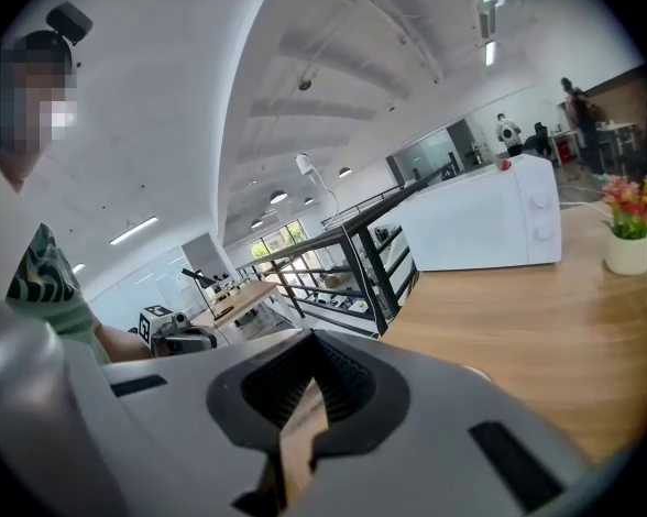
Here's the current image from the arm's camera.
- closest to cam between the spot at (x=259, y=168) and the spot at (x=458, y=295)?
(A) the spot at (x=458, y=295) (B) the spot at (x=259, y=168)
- (A) the spot at (x=458, y=295)
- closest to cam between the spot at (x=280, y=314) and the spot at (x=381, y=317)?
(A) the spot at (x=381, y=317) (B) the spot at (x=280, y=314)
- (A) the spot at (x=381, y=317)
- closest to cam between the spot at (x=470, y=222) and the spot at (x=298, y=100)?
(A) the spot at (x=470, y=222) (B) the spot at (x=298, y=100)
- (A) the spot at (x=470, y=222)
